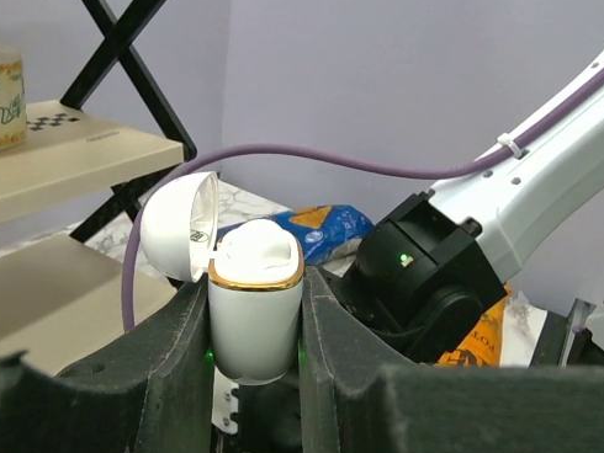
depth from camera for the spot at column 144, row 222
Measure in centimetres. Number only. 10.8
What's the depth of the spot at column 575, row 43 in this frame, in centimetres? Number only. 66.5
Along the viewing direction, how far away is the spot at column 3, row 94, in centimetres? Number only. 45.5
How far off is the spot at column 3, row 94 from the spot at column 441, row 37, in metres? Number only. 0.615
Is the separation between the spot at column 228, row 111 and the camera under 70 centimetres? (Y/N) N
